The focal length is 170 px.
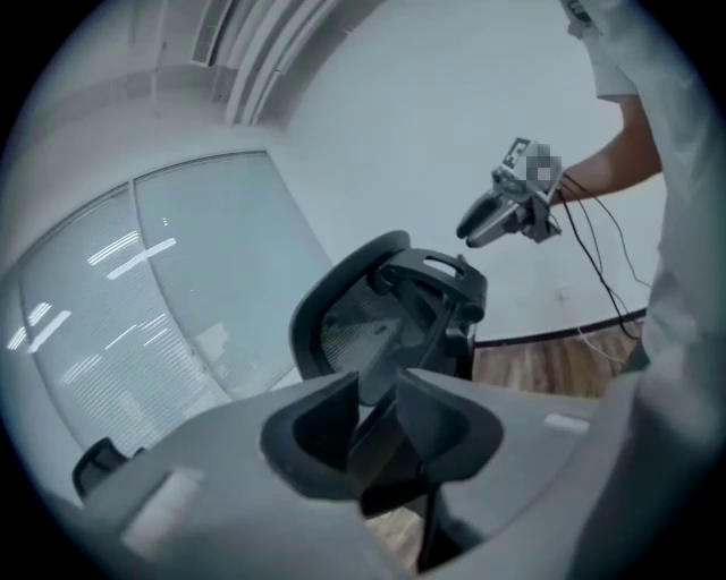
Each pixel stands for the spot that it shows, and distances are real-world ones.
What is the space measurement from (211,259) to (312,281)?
65.7cm

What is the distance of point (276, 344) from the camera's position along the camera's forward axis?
3.036 ft

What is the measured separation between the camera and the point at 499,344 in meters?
1.031

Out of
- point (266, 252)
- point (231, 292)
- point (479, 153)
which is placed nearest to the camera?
point (479, 153)

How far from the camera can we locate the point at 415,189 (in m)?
0.939

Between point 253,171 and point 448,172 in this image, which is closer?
point 448,172

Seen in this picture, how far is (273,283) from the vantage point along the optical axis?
39.34 inches

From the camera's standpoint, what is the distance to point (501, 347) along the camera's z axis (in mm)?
1010

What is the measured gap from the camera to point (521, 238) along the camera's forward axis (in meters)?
0.724

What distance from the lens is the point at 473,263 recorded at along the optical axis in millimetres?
945

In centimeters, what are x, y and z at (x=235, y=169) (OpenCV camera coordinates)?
(-97.3, -87.3, 90.8)

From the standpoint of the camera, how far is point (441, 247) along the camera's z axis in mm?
1019

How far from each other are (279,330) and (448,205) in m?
1.249

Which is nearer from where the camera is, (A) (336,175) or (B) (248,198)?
(B) (248,198)

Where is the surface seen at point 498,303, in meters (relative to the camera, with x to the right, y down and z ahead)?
(0.835, 0.093, 0.948)

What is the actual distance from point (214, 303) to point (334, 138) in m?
1.365

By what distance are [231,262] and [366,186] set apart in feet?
3.294

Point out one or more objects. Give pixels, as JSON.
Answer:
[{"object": "headrest", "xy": [437, 279]}]
